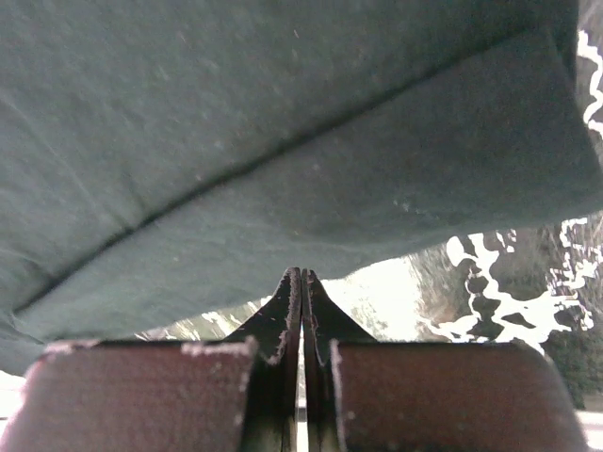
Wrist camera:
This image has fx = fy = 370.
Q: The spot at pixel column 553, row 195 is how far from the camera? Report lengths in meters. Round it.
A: 0.13m.
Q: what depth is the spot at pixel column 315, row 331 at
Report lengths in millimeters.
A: 85mm.
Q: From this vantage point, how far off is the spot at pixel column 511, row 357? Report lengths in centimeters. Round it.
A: 3cm.
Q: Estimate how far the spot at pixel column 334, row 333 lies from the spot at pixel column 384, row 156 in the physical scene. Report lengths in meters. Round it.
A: 0.08m.
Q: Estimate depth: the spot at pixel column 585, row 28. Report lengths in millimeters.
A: 99mm.
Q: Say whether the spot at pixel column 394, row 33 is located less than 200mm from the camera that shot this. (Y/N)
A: Y.
